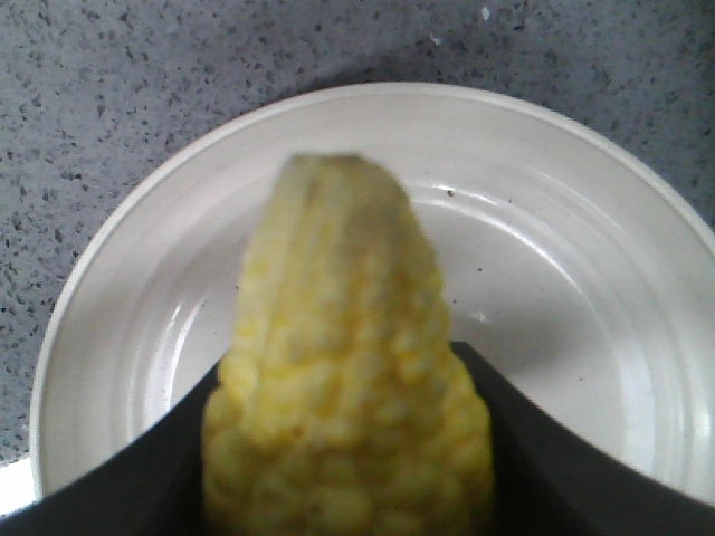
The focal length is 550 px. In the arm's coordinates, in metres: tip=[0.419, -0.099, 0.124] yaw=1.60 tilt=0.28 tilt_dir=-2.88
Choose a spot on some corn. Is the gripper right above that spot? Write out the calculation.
Corn: at (346, 423)
Going straight down, the gripper lands at: (346, 380)
Error right in the image ≈ 0.001 m
Error up in the image ≈ 0.010 m (measured parallel to the ground, though from here the point appears below the landing spot)
Image right, in the arm's axes = (cos(yaw), sin(yaw)) = (cos(1.60), sin(1.60)) = (-0.029, 1.000)
Image up, in the arm's axes = (-sin(yaw), cos(yaw)) = (-1.000, -0.029)
Move = error right · image right + error up · image up = 0.001 · (-0.029, 1.000) + 0.010 · (-1.000, -0.029) = (-0.010, 0.001) m
New position = tip + move = (0.419, -0.099) + (-0.010, 0.001) = (0.409, -0.098) m
Length of the move = √((-0.010)² + 0.001²) = 0.010 m
Lined up (within 0.02 m)? 0.010 < 0.02, so yes
